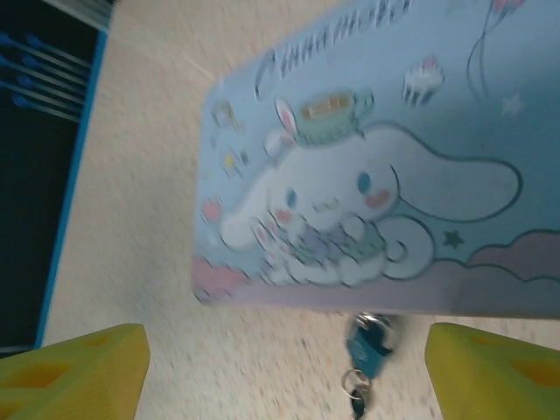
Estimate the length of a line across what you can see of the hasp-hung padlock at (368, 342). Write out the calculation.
True size ≈ 2.3 cm
Edges: (349, 333), (390, 353)
Size in pixels = sqrt((390 - 349)^2 + (353 - 333)^2) = 46 px
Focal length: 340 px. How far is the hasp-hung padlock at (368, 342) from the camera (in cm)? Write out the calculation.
Depth = focal length * true size / size in pixels = 340 * 2.3 / 46 = 17.0 cm
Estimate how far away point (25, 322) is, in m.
0.612
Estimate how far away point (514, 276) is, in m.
0.090
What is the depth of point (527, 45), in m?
0.096
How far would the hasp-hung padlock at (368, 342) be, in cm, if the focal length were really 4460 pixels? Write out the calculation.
Depth = focal length * true size / size in pixels = 4460 * 2.3 / 46 = 223.0 cm
